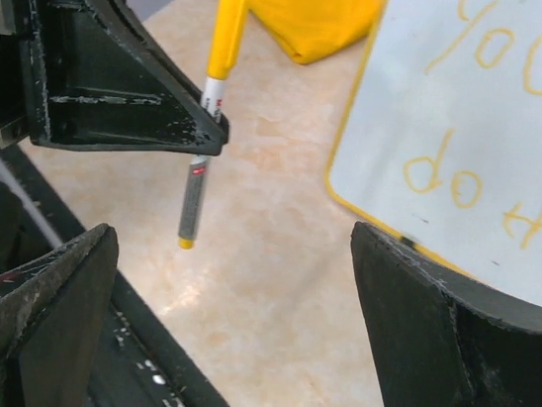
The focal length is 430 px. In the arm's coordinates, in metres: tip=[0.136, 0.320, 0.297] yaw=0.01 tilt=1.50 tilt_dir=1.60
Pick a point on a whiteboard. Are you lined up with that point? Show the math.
Whiteboard: at (497, 159)
Where the gripper would land if it went straight down: (303, 383)
Offset right in the picture ~ 0.172 m
Offset up in the picture ~ 0.132 m
Picture right, in the arm's axes = (cos(yaw), sin(yaw)) = (cos(0.01), sin(0.01)) = (1.000, 0.010)
Picture up, in the arm's axes = (-sin(yaw), cos(yaw)) = (-0.010, 1.000)
Move = offset right * picture right + offset up * picture up = 0.172 * (1.000, 0.010) + 0.132 * (-0.010, 1.000) = (0.171, 0.134) m
Target = tip + move = (0.136, 0.320) + (0.171, 0.134) = (0.307, 0.454) m
Distance to move = sqrt(0.171**2 + 0.134**2) = 0.217 m
Lined up (within 0.02 m)? 0.217 >= 0.02, so no
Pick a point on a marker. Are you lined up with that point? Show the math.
Marker: at (232, 10)
Where the gripper would land if it went straight down: (303, 383)
Offset right in the picture ~ 0.003 m
Offset up in the picture ~ 0.095 m
Picture right, in the arm's axes = (cos(yaw), sin(yaw)) = (cos(0.01), sin(0.01)) = (1.000, 0.010)
Picture up, in the arm's axes = (-sin(yaw), cos(yaw)) = (-0.010, 1.000)
Move = offset right * picture right + offset up * picture up = 0.003 * (1.000, 0.010) + 0.095 * (-0.010, 1.000) = (0.002, 0.095) m
Target = tip + move = (0.136, 0.320) + (0.002, 0.095) = (0.138, 0.415) m
Distance to move = sqrt(0.002**2 + 0.095**2) = 0.095 m
Lined up (within 0.02 m)? 0.095 >= 0.02, so no
